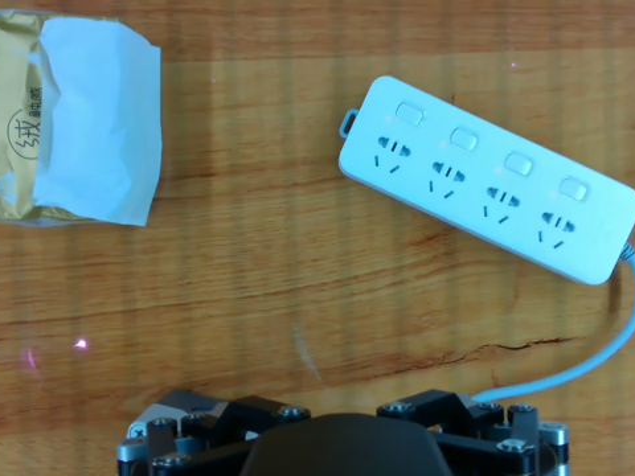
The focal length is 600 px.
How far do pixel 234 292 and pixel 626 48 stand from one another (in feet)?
1.133

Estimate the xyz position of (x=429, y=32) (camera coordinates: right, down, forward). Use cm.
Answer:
(8.3, -15.3, 44.4)

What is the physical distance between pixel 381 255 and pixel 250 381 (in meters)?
0.137

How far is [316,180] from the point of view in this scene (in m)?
0.448

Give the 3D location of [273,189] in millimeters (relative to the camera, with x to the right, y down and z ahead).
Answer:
(-33, -36, 449)

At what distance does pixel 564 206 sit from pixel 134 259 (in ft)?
1.031

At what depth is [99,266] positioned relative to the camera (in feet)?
1.489

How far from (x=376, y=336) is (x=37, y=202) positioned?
25.0cm

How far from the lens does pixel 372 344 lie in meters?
0.448

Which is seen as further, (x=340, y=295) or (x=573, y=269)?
(x=340, y=295)

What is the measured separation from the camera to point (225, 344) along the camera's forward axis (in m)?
0.451

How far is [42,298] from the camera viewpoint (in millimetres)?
455

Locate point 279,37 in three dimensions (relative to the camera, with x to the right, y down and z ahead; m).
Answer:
(-0.028, -0.149, 0.448)

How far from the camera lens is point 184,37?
45.1 centimetres

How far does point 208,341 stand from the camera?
1.482 feet

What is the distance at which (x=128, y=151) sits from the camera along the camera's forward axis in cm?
40.8

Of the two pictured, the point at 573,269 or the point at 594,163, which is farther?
the point at 594,163

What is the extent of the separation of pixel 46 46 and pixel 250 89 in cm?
13.5

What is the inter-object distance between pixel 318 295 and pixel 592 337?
0.209 m

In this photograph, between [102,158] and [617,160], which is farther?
[617,160]

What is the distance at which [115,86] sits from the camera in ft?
1.314
